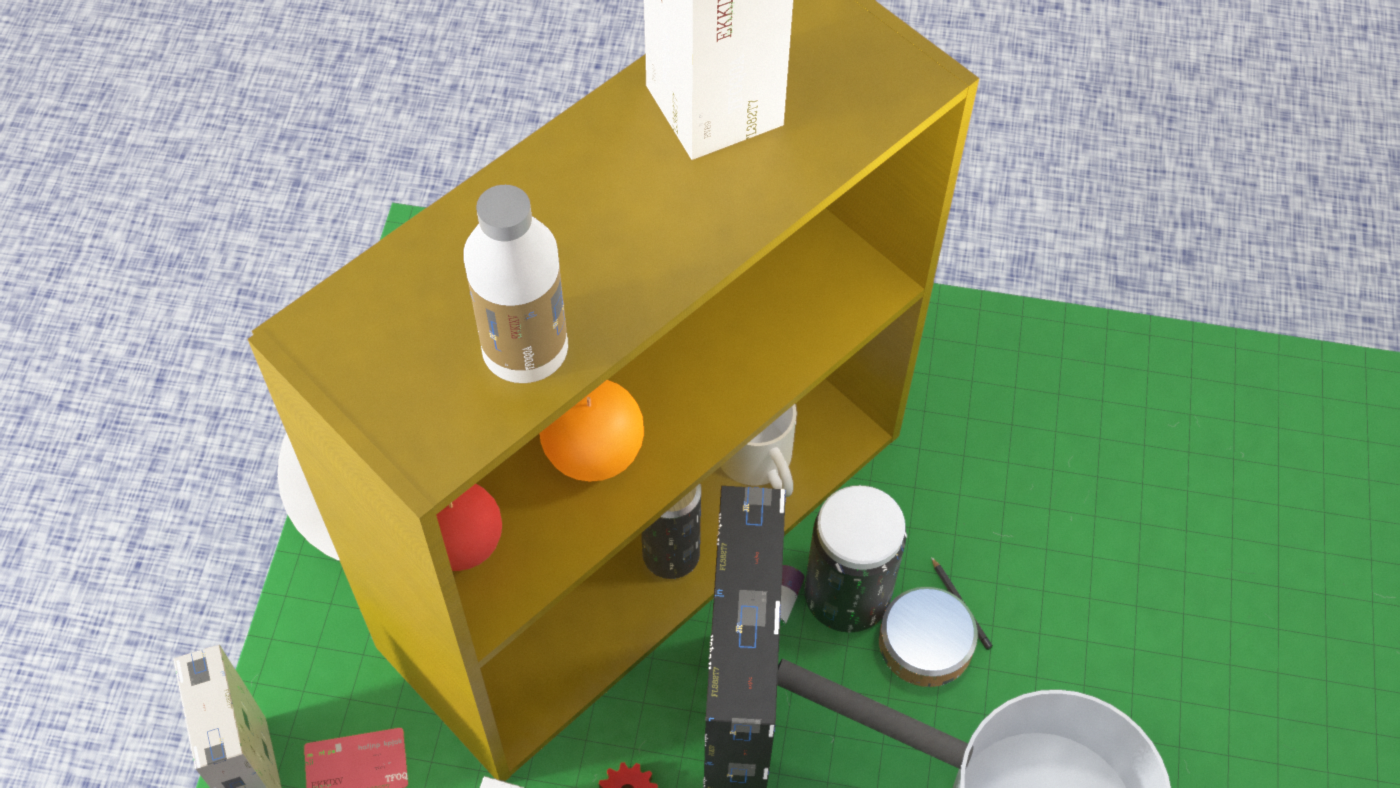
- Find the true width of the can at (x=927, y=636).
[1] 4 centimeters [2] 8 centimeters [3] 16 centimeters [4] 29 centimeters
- [2]
